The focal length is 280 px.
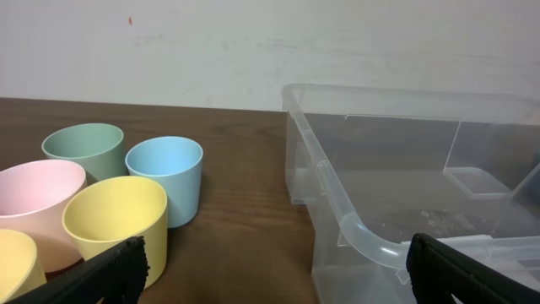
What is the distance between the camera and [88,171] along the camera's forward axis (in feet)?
0.911

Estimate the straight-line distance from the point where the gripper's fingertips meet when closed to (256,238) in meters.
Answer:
0.227

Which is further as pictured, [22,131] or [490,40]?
[490,40]

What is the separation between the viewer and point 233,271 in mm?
274

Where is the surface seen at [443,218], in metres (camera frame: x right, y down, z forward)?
(0.229, 0.088, 0.363)

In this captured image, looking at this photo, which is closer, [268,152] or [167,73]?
[268,152]

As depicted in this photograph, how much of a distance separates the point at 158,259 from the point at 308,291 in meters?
0.144

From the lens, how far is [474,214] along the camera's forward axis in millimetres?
375

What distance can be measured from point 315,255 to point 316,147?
4.80 inches

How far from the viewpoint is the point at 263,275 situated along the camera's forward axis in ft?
0.895

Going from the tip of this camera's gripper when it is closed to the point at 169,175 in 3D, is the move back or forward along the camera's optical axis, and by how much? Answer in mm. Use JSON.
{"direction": "forward", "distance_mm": 165}

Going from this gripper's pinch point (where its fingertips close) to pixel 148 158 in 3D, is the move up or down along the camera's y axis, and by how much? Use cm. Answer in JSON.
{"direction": "up", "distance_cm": 2.7}

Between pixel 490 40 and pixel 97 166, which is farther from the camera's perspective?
pixel 490 40

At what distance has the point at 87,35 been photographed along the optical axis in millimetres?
508

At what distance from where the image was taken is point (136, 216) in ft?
0.871

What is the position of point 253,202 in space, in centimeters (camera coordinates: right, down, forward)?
(-2.4, 6.5, 36.3)

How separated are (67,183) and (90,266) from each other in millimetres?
249

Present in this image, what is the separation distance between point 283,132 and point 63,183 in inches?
14.15

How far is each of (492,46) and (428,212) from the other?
45.2 centimetres

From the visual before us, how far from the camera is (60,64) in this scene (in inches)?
20.85

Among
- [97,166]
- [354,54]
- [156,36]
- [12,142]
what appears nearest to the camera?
[97,166]

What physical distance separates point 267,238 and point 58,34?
538 millimetres

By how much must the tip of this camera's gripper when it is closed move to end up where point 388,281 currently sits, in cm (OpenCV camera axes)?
(7.7, 5.0, 8.1)

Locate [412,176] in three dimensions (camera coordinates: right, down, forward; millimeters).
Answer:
(227, 38, 442)

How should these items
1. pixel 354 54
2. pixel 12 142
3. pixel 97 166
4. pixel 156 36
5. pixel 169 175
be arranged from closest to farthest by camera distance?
pixel 169 175 → pixel 97 166 → pixel 12 142 → pixel 156 36 → pixel 354 54

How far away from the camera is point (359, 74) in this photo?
59.0cm

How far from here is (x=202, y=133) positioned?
50.3cm
